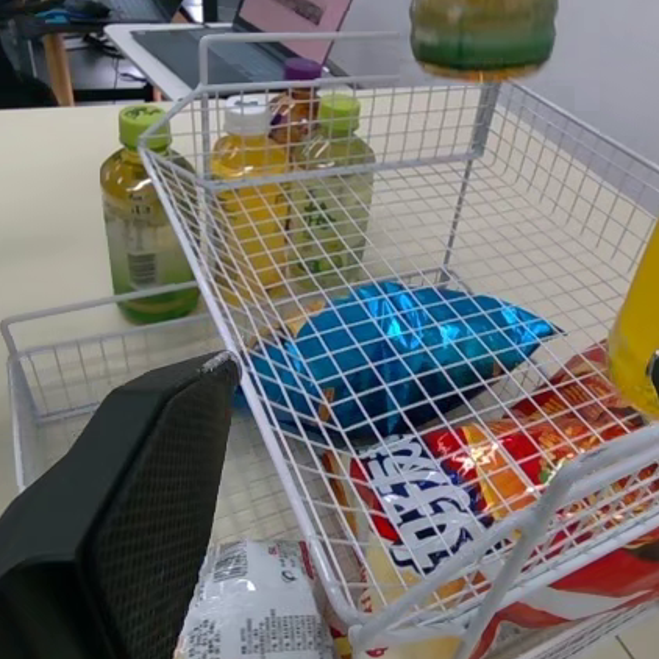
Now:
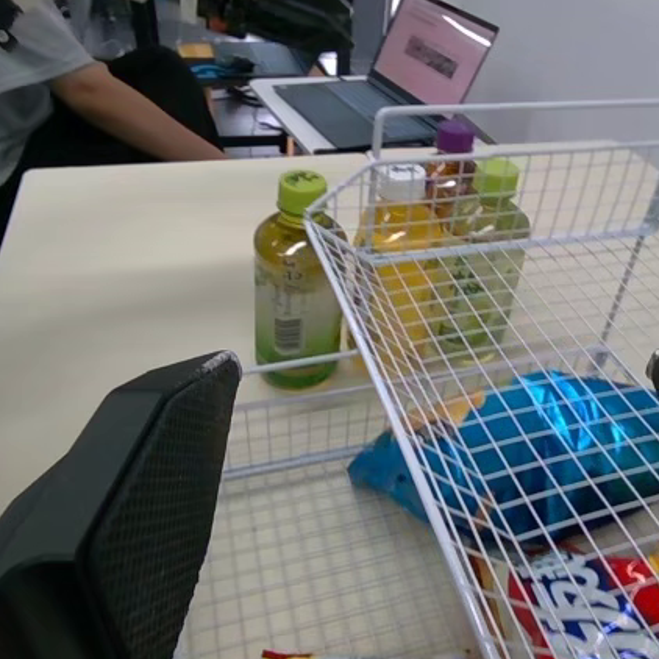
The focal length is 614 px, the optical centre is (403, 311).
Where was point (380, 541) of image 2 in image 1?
[242, 452]
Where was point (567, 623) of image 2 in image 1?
[394, 487]
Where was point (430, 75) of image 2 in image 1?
[296, 21]
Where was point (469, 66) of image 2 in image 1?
[335, 12]
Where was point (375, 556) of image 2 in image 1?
[239, 467]
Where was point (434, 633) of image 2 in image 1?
[293, 524]
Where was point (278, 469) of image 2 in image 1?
hidden
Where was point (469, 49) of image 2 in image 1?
out of view
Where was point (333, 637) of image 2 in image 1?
hidden
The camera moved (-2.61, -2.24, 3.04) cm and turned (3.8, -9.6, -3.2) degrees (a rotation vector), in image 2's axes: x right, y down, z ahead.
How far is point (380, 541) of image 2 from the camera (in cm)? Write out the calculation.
Match in image 1: (242, 452)
Lens distortion: small
With the camera's turn undone = (242, 452) rotated by (-3.8, 9.6, 3.2) degrees = (338, 484)
Shift in y = 484 − 541 = -57 px
Pixels from centre = 484 − 311 = 173 px
Depth = (focal length × move down − pixels from centre × move ahead) ÷ shift = (614 × (-2.24) − 173 × 3.04) ÷ (-57) = (-1375.36 − 525.92) ÷ (-57) = -1901.28 ÷ (-57) = 33.4 cm
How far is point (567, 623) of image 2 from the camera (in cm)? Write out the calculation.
Match in image 1: (394, 487)
Lens distortion: small
With the camera's turn undone = (394, 487) rotated by (-3.8, 9.6, 3.2) degrees = (487, 536)
Shift in y = 536 − 623 = -87 px
Pixels from centre = 536 − 311 = 225 px
Depth = (focal length × move down − pixels from centre × move ahead) ÷ shift = (614 × (-2.24) − 225 × 3.04) ÷ (-87) = (-1375.36 − 684) ÷ (-87) = -2059.36 ÷ (-87) = 23.7 cm
